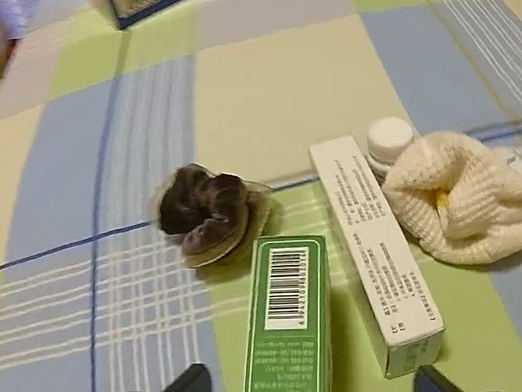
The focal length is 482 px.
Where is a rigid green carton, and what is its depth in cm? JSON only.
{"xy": [290, 364], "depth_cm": 17.5}
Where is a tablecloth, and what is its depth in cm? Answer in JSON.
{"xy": [261, 62], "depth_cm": 36.2}
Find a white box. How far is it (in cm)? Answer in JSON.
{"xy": [377, 248], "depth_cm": 21.9}
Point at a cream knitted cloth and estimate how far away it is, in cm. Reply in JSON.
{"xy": [467, 204], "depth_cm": 22.0}
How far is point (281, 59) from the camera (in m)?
0.361
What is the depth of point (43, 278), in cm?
27.7
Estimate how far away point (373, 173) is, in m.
0.244
